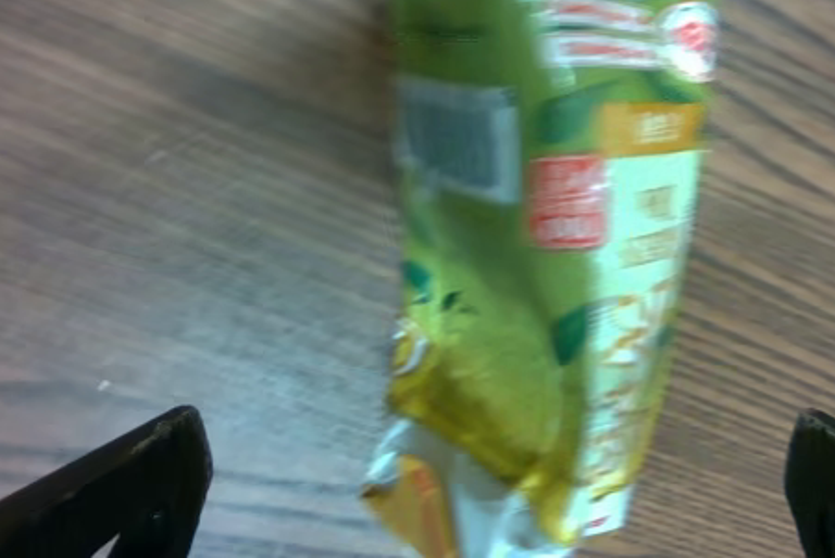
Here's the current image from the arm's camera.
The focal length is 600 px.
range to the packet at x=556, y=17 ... 9 cm.
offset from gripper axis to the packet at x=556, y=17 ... 1 cm to the right, then 6 cm up.
